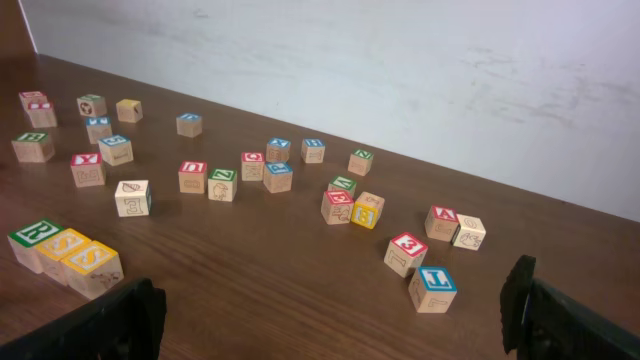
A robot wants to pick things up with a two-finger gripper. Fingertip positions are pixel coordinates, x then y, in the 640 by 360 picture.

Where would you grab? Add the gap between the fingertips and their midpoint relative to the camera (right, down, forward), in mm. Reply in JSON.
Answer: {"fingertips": [[237, 167], [292, 186]], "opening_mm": 90, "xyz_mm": [-75, -3, 463]}

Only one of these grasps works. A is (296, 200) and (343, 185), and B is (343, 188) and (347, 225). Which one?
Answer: B

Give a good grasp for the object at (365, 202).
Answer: [[319, 199], [386, 215]]

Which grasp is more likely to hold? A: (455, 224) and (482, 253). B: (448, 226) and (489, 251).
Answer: A

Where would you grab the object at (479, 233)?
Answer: [[419, 219], [485, 247]]

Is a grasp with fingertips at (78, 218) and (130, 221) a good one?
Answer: No

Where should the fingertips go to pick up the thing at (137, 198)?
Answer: [[109, 207], [161, 203]]

